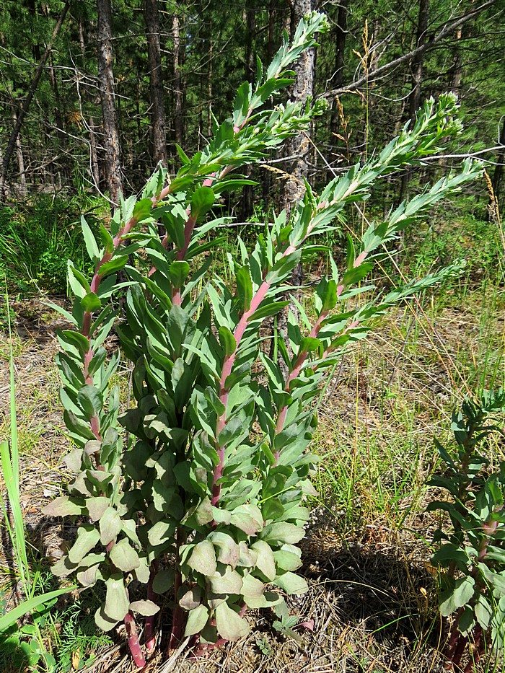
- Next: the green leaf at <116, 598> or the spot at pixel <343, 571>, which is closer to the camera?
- The green leaf at <116, 598>.
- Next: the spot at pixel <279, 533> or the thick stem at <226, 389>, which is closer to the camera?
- The thick stem at <226, 389>.
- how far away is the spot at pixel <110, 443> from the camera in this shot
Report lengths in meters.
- 0.448m.
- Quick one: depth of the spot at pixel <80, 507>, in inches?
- 18.1in.
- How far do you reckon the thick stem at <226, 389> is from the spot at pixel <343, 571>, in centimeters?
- 37.6cm.
